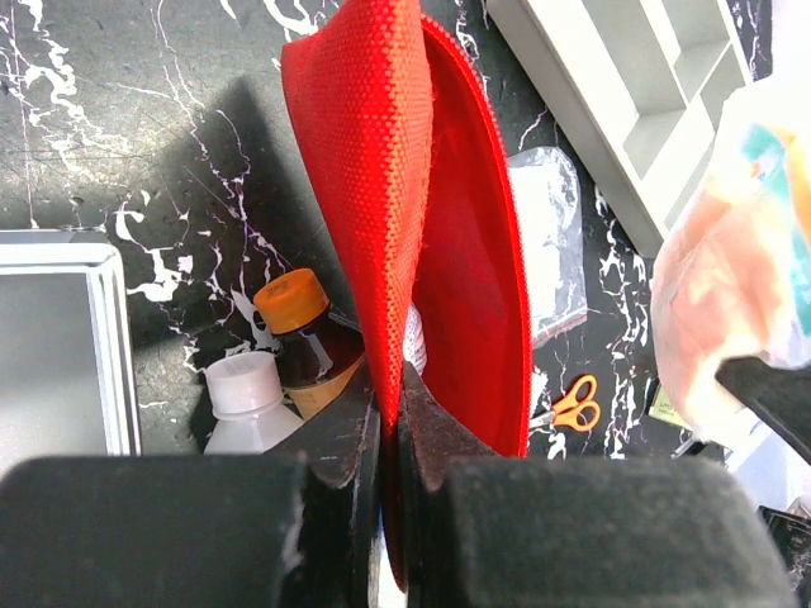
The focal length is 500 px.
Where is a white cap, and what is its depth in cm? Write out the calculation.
Location: (243, 383)
Edges: (209, 391), (277, 375)
Size in pixels = sqrt((277 - 209)^2 + (391 - 375)^2) = 70 px
Physical size: about 2.8 cm
Distance from the camera = focal length * physical size / size in pixels = 500 * 2.8 / 70 = 20.0 cm
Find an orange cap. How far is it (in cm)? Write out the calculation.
Location: (292, 300)
Edges: (262, 318), (320, 284)
Size in pixels = sqrt((320 - 262)^2 + (318 - 284)^2) = 67 px
Physical size: about 2.8 cm
Distance from the camera = focal length * physical size / size in pixels = 500 * 2.8 / 67 = 20.9 cm
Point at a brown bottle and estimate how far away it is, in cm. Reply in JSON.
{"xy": [319, 357], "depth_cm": 21.0}
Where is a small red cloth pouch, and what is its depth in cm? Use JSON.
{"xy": [393, 119], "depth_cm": 8.7}
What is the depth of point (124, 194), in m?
0.20
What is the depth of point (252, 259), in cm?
22.5
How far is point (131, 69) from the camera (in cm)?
18.9
